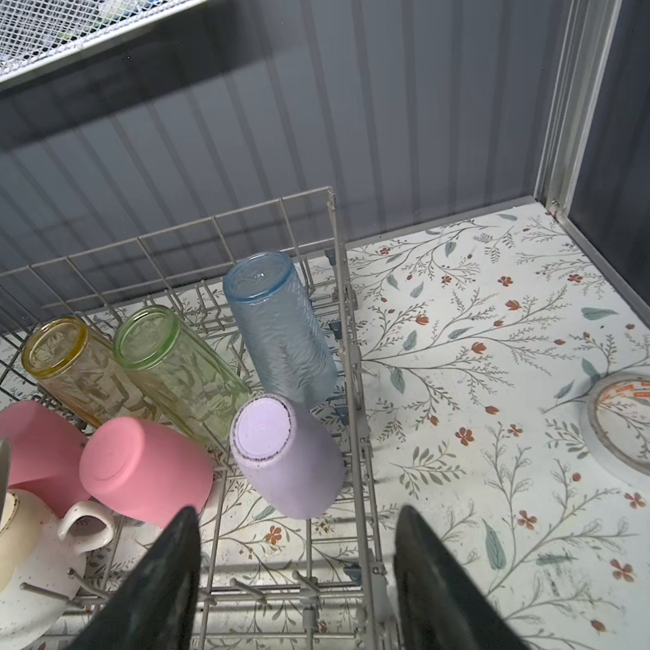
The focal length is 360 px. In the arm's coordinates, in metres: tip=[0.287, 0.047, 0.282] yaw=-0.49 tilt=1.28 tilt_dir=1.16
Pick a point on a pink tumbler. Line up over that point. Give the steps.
Pink tumbler: pixel (145, 470)
Spot straight below the gripper: (360, 611)
Gap right in the picture ≈ -0.161 m
Gap up in the picture ≈ 0.096 m
Picture right, in the arm's axes = (cos(yaw), sin(yaw)) = (cos(-0.49), sin(-0.49)) = (0.882, -0.471)
Picture up, in the arm's axes = (-sin(yaw), cos(yaw)) = (0.471, 0.882)
Move = gap right * picture right + gap up * picture up = -0.161 * (0.882, -0.471) + 0.096 * (0.471, 0.882) = (-0.097, 0.161) m
Goal = tip + move = (0.287, 0.047) + (-0.097, 0.161) = (0.190, 0.208) m
Length of the move = sqrt((-0.097)^2 + 0.161^2) = 0.188 m
Lined up to begin with (within 0.02 m)? 0.188 >= 0.02, so no
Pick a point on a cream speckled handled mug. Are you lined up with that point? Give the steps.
Cream speckled handled mug: pixel (4, 617)
Spot straight below the gripper: (360, 611)
Gap right in the picture ≈ -0.286 m
Gap up in the picture ≈ 0.021 m
Picture right, in the arm's axes = (cos(yaw), sin(yaw)) = (cos(-0.49), sin(-0.49)) = (0.882, -0.471)
Picture up, in the arm's axes = (-sin(yaw), cos(yaw)) = (0.471, 0.882)
Move = gap right * picture right + gap up * picture up = -0.286 * (0.882, -0.471) + 0.021 * (0.471, 0.882) = (-0.242, 0.153) m
Goal = tip + move = (0.287, 0.047) + (-0.242, 0.153) = (0.045, 0.200) m
Length of the move = sqrt((-0.242)^2 + 0.153^2) = 0.286 m
Lined up (within 0.02 m)? 0.286 >= 0.02, so no
